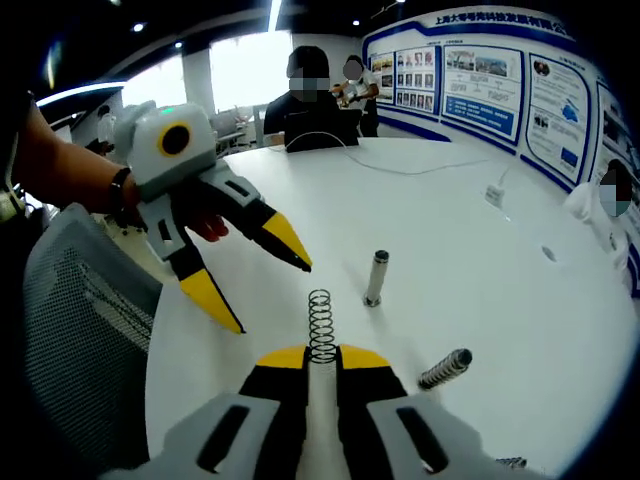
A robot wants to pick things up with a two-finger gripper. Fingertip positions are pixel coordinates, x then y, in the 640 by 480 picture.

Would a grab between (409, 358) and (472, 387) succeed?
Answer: Yes

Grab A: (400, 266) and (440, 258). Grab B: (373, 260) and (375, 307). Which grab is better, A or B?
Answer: B

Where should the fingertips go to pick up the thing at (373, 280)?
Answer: [[344, 283], [404, 279]]

